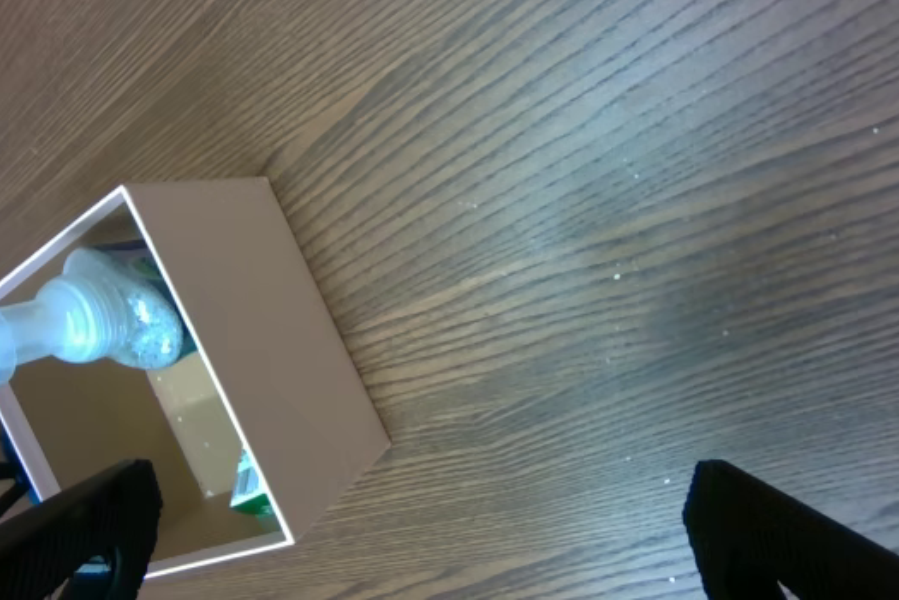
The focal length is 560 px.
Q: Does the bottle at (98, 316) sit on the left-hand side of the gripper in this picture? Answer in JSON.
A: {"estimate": true}
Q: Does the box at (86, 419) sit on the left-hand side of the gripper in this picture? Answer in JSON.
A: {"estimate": true}
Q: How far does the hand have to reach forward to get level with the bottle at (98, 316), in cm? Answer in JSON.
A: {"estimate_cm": 15.4}
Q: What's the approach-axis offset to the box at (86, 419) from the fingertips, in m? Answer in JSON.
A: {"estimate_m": 0.237}
